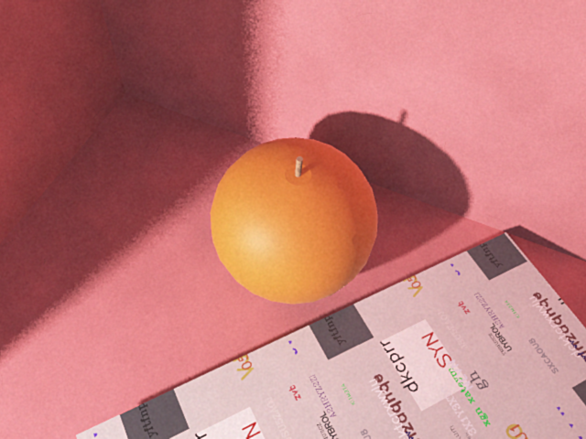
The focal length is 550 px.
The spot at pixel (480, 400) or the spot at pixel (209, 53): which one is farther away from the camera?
spot at pixel (209, 53)
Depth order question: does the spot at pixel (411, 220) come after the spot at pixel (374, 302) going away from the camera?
Yes.
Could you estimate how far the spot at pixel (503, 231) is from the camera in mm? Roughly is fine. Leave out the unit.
297
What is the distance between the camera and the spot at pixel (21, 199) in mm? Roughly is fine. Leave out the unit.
280
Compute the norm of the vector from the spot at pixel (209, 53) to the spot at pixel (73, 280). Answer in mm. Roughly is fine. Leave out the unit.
133
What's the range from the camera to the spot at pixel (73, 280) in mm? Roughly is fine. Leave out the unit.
268
